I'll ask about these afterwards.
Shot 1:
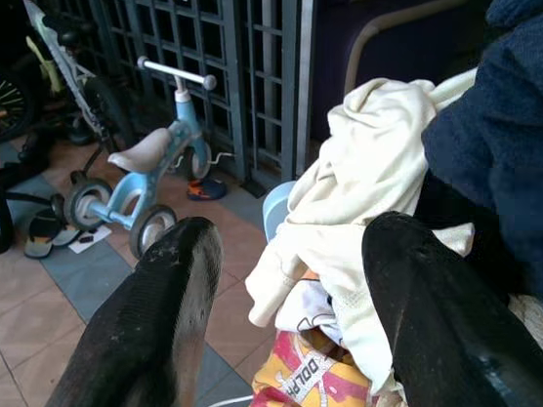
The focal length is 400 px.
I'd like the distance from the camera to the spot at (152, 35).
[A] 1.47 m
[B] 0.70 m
A
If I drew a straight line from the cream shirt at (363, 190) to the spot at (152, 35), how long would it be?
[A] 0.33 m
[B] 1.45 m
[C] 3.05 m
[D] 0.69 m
B
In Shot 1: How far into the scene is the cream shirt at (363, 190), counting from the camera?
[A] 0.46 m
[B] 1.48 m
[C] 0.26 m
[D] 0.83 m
C
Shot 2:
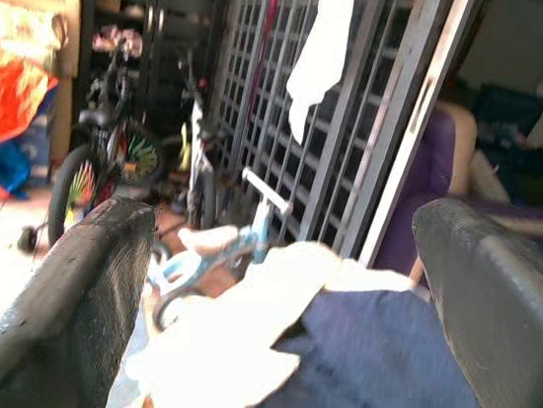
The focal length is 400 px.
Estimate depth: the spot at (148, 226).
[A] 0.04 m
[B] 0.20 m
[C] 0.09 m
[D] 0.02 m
C
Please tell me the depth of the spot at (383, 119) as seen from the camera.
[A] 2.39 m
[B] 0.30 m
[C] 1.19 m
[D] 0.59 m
C
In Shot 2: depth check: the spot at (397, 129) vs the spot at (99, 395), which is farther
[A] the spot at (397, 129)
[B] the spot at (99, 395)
A
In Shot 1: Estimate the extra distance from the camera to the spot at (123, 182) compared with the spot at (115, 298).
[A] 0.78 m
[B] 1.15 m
B
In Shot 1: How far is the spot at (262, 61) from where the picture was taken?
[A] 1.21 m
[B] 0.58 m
A
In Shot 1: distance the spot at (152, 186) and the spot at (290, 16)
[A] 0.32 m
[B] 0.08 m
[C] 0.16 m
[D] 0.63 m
D
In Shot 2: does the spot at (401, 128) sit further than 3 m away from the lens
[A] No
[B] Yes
A
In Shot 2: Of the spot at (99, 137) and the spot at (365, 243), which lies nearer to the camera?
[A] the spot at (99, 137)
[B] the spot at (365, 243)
A
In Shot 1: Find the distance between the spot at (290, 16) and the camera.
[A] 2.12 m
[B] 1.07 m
B
